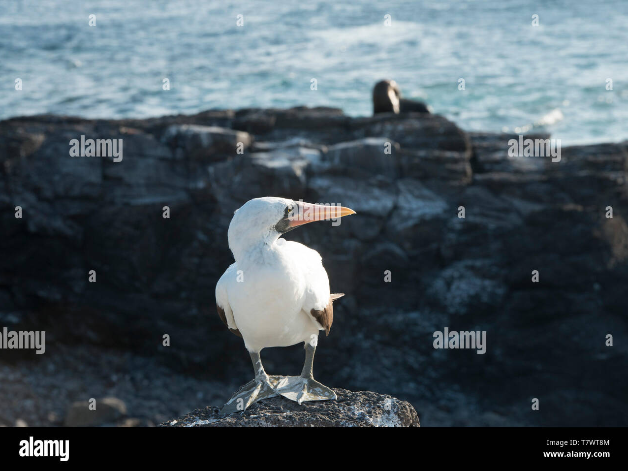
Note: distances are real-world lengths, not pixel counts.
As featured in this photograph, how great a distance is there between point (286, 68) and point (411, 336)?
772 inches

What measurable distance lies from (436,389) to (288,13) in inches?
1265

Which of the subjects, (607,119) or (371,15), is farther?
(371,15)

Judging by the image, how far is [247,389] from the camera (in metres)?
6.24

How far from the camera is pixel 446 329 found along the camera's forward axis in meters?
13.7

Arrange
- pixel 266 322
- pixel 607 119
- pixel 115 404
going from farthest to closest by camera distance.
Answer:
pixel 607 119
pixel 115 404
pixel 266 322

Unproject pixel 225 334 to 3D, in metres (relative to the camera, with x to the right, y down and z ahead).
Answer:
(-2.00, 2.25, 14.44)

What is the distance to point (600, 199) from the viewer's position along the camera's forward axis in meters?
14.2

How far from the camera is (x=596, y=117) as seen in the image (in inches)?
1020

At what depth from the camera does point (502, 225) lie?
45.9ft

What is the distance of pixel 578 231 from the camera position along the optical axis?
13.7 m

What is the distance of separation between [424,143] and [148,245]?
696cm

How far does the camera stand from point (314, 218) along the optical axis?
552 centimetres

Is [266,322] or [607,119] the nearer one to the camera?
[266,322]

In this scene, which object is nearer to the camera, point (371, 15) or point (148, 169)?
point (148, 169)

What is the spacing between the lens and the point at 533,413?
12708mm

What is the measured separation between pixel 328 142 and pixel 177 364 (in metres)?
6.30

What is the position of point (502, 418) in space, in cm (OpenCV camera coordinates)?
(377, 365, 1275)

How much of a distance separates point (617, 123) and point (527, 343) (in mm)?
15780

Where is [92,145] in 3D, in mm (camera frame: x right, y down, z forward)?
(-5214, -2106, 15019)

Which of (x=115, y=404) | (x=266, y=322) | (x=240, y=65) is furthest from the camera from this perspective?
(x=240, y=65)

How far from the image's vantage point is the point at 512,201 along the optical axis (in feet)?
47.2

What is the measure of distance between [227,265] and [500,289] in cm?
600
